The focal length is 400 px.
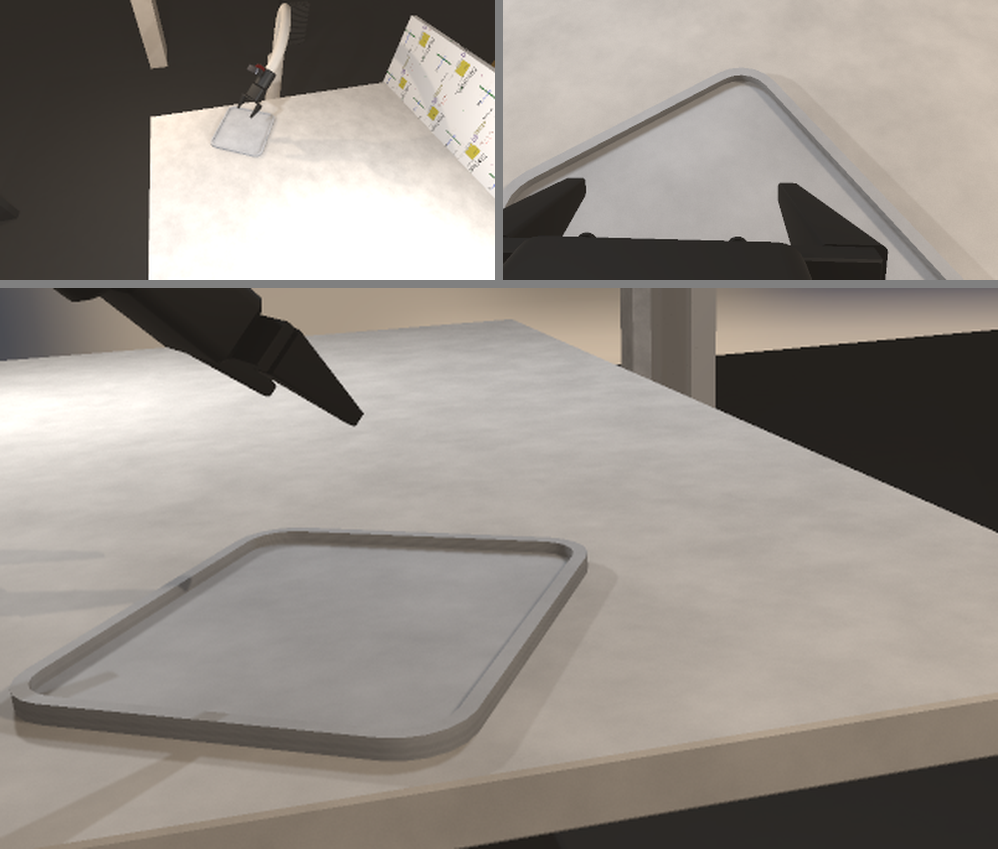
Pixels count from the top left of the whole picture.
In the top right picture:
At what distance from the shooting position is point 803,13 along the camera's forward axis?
369 mm

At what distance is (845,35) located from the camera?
35.6 cm

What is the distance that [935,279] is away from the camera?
0.254 metres

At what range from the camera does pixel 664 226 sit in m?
0.261

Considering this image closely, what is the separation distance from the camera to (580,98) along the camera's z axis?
12.28 inches

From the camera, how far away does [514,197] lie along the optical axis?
0.262m

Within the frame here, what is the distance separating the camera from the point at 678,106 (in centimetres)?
30.4
